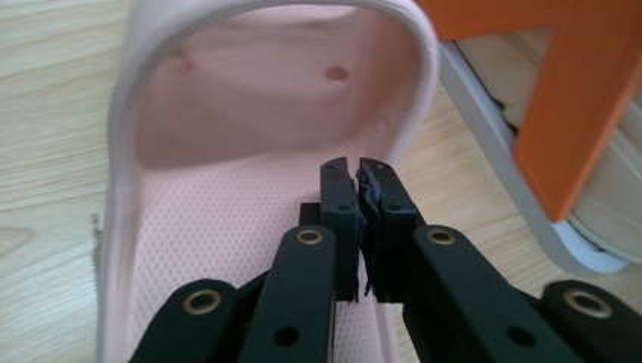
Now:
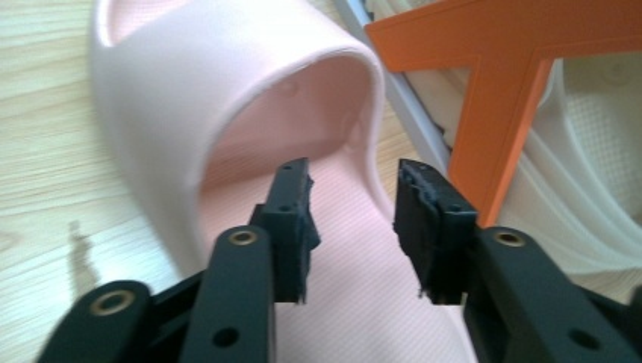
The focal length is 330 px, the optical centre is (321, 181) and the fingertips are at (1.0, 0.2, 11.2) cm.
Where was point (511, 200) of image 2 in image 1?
[595, 184]
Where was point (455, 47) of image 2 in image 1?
[531, 3]
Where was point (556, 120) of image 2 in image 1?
out of view
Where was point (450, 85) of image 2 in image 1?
[517, 51]
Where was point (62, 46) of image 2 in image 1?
[74, 15]
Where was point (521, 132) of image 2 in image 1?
[621, 103]
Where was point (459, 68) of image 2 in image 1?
[533, 30]
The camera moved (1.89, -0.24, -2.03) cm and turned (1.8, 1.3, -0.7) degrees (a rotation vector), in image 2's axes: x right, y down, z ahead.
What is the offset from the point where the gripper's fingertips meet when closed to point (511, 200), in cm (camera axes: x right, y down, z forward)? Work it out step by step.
Same point in image 1: (595, 184)
Lens distortion: small
Corrected for the turn = (595, 184) rotated by (-1.8, -1.3, 0.7) degrees = (583, 197)
Parallax in x = 583 − 511 = 72 px
Pixels from centre = 583 − 321 = 262 px
Depth = (focal length × move right − pixels from centre × move ahead) ÷ parallax = (330 × 1.89 − 262 × (-2.03)) ÷ 72 = (623.7 − (-531.86)) ÷ 72 = 1155.56 ÷ 72 = 16.0 cm
Right of the camera = (x − centre x) × depth ÷ focal length = (511 − 321) × 16.0 ÷ 330 = 9.2 cm
Down from the camera = (y − centre y) × depth ÷ focal length = (200 − 181) × 16.0 ÷ 330 = 0.9 cm
Offset = (right, down, depth) − fingertips = (9.2, 0.9, 16.0) − (1.0, 0.2, 11.2) = (8.2, 0.7, 4.8) cm
Between the fingers? no
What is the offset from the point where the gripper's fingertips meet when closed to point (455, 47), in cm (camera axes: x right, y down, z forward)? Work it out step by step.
Same point in image 1: (531, 3)
Lens distortion: small
Corrected for the turn = (531, 3) rotated by (-1.8, -1.3, 0.7) degrees = (519, 21)
Parallax in x = 519 − 455 = 64 px
Pixels from centre = 519 − 321 = 198 px
Depth = (focal length × move right − pixels from centre × move ahead) ÷ parallax = (330 × 1.89 − 198 × (-2.03)) ÷ 64 = (623.7 − (-401.94)) ÷ 64 = 1025.64 ÷ 64 = 16.0 cm
Right of the camera = (x − centre x) × depth ÷ focal length = (455 − 321) × 16.0 ÷ 330 = 6.5 cm
Down from the camera = (y − centre y) × depth ÷ focal length = (47 − 181) × 16.0 ÷ 330 = -6.5 cm
Offset = (right, down, depth) − fingertips = (6.5, -6.5, 16.0) − (1.0, 0.2, 11.2) = (5.5, -6.7, 4.8) cm
Between the fingers? no
